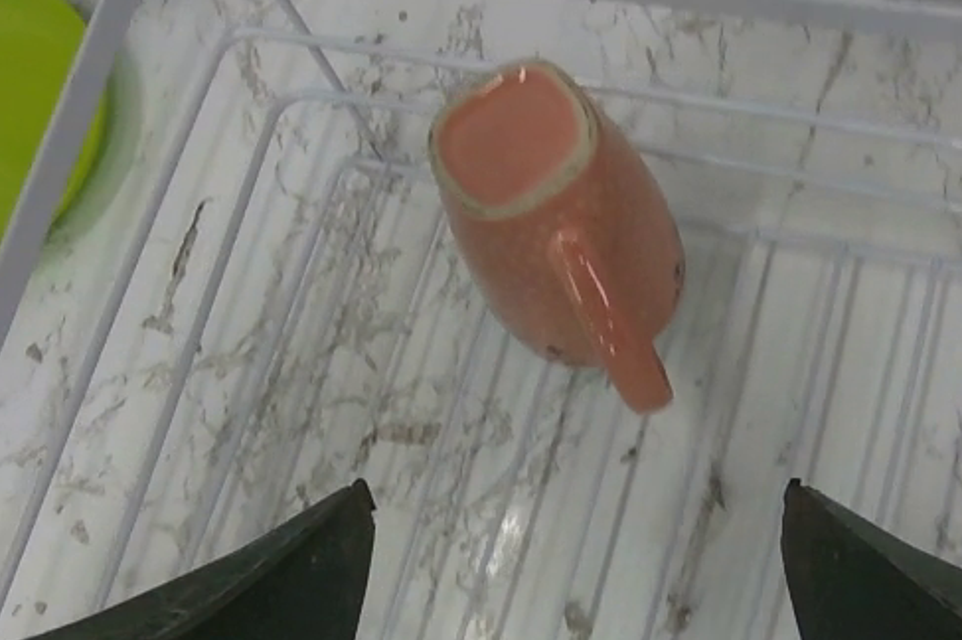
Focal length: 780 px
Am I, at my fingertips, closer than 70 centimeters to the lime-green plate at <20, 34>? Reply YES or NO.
YES
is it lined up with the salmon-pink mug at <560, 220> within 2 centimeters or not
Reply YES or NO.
YES
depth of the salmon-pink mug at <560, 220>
~19.4 centimeters
